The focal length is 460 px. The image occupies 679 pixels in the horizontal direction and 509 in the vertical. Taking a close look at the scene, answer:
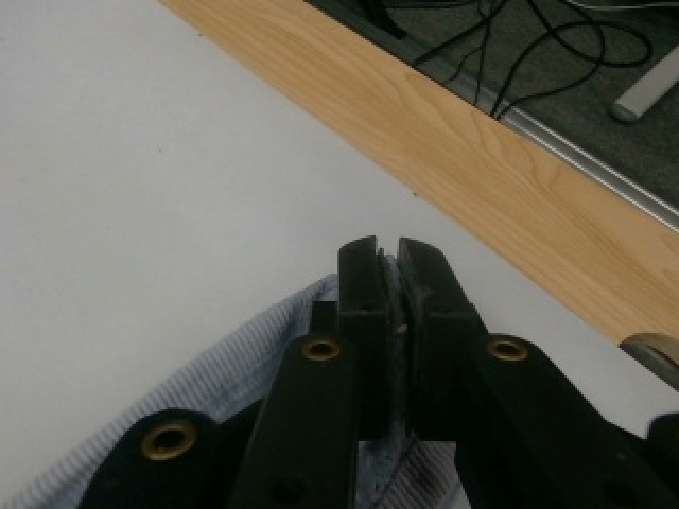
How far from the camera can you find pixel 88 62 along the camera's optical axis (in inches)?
12.20

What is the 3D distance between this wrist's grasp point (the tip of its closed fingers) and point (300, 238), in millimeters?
135

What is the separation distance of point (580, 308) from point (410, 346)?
0.19 m

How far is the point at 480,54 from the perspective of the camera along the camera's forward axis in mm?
1280

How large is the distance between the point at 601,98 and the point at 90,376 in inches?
53.11

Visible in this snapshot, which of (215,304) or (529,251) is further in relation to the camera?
(529,251)

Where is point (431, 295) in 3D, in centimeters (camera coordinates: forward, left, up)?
(8.7, -1.7, -0.8)

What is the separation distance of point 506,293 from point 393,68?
18.9 centimetres

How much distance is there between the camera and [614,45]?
1.30m

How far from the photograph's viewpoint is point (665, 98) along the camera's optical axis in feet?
3.92

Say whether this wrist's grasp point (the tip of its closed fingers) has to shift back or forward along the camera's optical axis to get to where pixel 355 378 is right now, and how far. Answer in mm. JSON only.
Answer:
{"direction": "back", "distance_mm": 44}

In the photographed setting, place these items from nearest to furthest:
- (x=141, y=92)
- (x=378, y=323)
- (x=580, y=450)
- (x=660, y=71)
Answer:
(x=580, y=450) → (x=378, y=323) → (x=141, y=92) → (x=660, y=71)

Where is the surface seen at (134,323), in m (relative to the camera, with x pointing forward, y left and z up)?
(0.220, 0.098, -0.033)

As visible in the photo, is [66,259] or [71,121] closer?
[66,259]

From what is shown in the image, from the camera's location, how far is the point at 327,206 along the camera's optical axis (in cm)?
25.1

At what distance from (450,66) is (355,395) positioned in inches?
52.61

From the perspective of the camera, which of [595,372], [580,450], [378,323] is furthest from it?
[595,372]

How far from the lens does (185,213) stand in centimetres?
25.1

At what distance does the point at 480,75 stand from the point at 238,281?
3.935 feet

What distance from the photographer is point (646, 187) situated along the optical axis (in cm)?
105.0

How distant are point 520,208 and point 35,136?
0.971 ft

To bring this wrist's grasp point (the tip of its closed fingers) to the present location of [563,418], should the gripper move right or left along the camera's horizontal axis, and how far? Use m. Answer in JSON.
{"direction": "right", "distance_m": 0.020}

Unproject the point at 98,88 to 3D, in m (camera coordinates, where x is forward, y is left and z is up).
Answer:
(0.298, 0.157, 0.108)

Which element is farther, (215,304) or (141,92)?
(141,92)

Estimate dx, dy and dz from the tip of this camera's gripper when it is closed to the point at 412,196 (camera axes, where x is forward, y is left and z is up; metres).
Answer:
(0.142, -0.031, 0.041)

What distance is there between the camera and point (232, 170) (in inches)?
10.44

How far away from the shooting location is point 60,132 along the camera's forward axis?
27.9 centimetres
